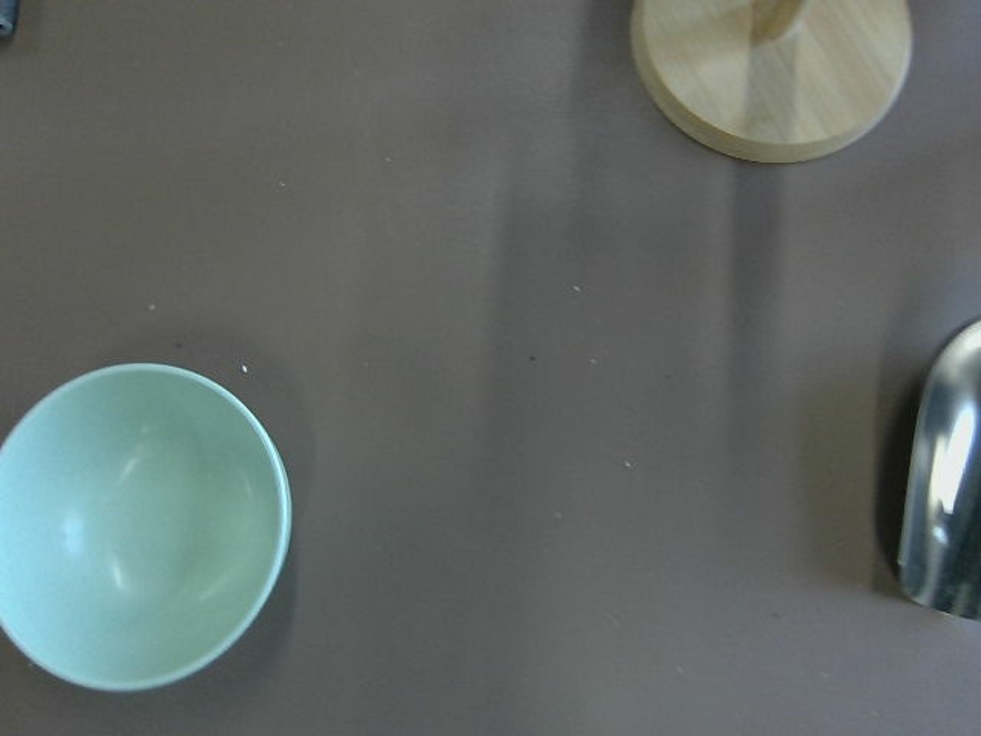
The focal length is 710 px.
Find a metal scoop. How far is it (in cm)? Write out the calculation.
Location: (944, 476)
Edges: (938, 353), (938, 611)
Size in pixels = 611 - 353 = 258 px
True size ~ 11.9 cm
Distance = focal length * true size / size in pixels = 710 * 11.9 / 258 = 32.7 cm
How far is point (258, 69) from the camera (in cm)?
39.7
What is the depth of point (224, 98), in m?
0.39
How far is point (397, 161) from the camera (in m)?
0.38
